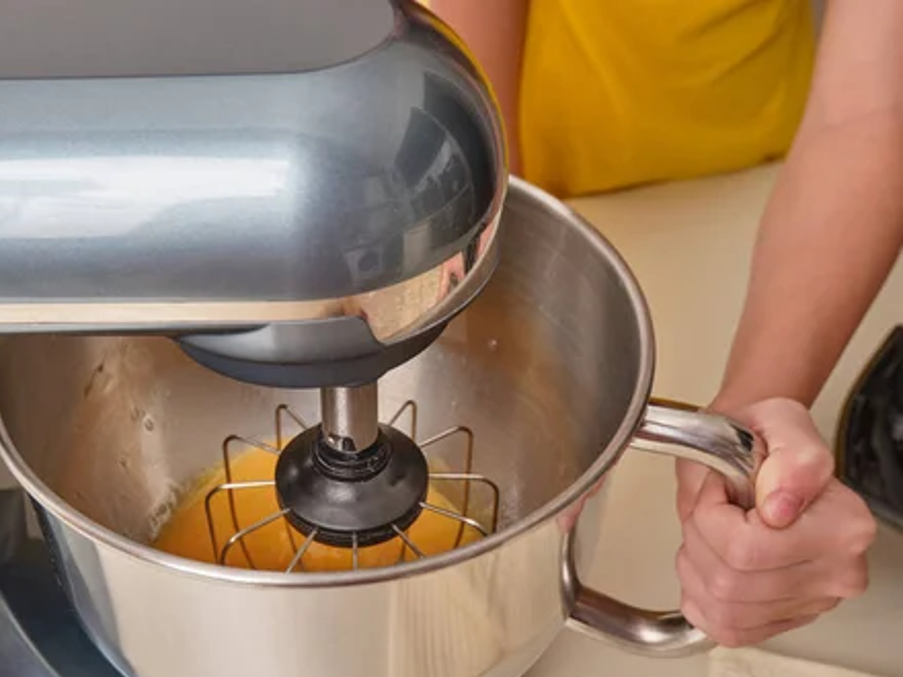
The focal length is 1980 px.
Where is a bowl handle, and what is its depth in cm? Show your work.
Location: (684, 446)
Endpoints: (622, 647), (715, 415)
Apparent span = √((715 − 622)² + (647 − 415)²) = 250 px
Physical span ≈ 8.5 cm
Distance = focal length × physical span / apparent span = 1980 × 8.5 / 250 = 67.3 cm
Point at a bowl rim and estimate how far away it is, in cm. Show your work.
Location: (384, 571)
Endpoints: (64, 522), (649, 380)
Apparent span = √((649 − 64)² + (522 − 380)²) = 602 px
Physical span ≈ 20.0 cm
Distance = focal length × physical span / apparent span = 1980 × 20.0 / 602 = 65.8 cm
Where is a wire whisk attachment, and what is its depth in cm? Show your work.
Location: (331, 548)
Endpoints: (206, 513), (499, 499)
Apparent span = √((499 − 206)² + (513 − 499)²) = 293 px
Physical span ≈ 11.8 cm
Distance = focal length × physical span / apparent span = 1980 × 11.8 / 293 = 79.7 cm
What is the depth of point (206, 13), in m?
0.601
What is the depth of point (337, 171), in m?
0.571
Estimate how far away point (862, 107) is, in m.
0.868
